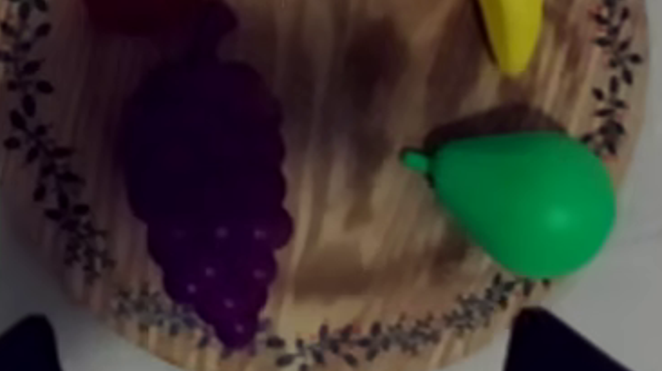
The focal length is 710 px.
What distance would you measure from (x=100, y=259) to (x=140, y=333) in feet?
0.116

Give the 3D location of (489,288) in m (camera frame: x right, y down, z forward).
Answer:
(0.069, 0.045, 0.301)

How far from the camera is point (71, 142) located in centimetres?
26.3

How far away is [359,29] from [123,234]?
12.4 cm

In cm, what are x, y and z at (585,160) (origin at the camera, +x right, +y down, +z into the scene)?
(9.7, -1.0, 25.6)

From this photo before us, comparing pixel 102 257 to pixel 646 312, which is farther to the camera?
pixel 646 312

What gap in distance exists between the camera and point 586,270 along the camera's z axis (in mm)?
322

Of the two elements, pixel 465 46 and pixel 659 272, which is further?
pixel 659 272

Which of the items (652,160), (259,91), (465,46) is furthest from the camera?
(652,160)

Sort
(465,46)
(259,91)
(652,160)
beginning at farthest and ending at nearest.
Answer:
1. (652,160)
2. (465,46)
3. (259,91)

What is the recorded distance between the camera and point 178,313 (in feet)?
0.920

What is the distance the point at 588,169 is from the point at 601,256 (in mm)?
86

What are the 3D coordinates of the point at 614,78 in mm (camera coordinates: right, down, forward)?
(127, -48, 296)

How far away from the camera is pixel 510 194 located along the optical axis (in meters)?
0.257

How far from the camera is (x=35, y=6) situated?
0.249 m

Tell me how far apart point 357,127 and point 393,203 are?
0.034m

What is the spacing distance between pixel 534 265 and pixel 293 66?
12.1 cm

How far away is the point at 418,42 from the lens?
27.8 centimetres

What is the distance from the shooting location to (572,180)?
0.252 meters

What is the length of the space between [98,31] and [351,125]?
0.106m

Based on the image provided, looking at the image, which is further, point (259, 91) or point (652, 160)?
point (652, 160)

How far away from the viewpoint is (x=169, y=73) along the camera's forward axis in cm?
25.1

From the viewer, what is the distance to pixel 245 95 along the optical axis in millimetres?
244
